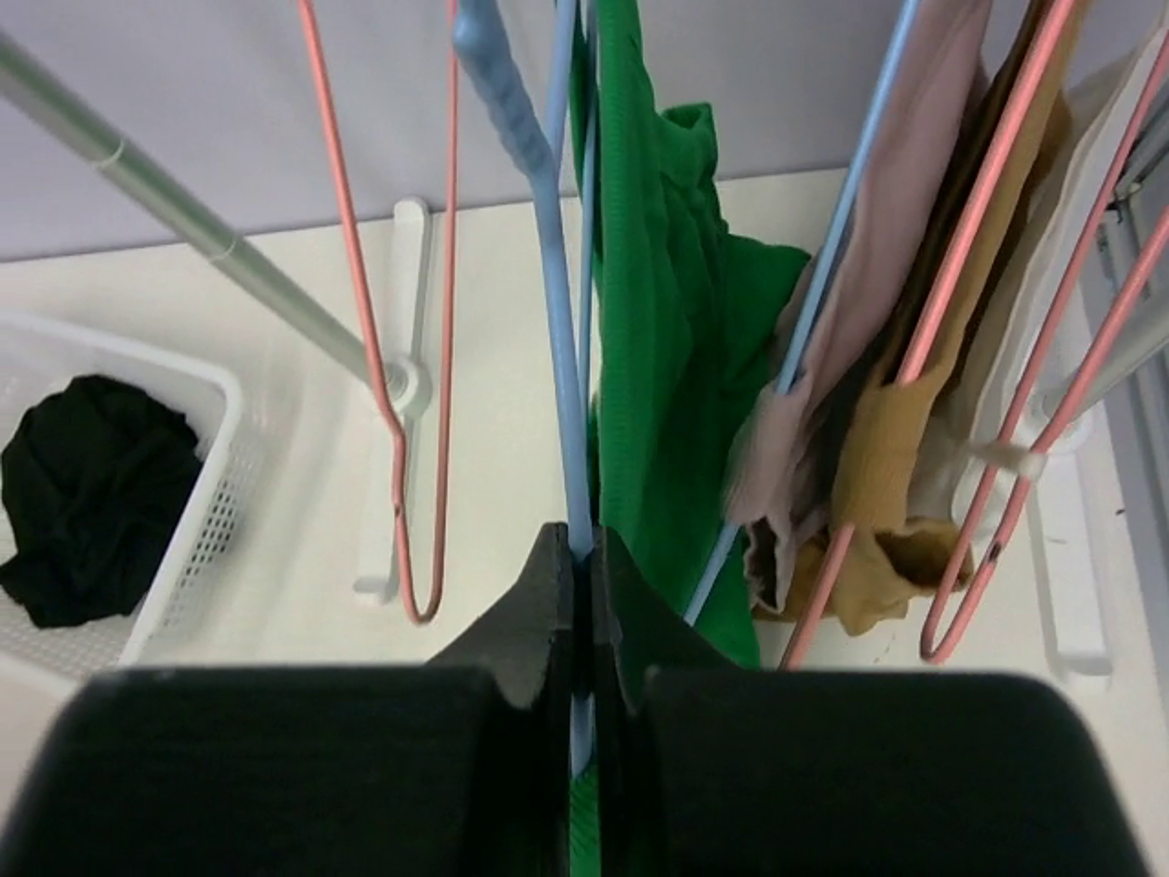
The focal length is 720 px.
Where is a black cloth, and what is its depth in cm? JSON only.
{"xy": [99, 464], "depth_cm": 60.5}
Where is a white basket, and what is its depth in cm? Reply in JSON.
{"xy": [46, 355], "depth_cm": 65.6}
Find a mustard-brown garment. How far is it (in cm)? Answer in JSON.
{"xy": [895, 561], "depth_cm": 34.4}
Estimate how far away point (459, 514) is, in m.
0.596
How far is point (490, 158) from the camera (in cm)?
61.3
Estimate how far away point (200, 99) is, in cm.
54.3
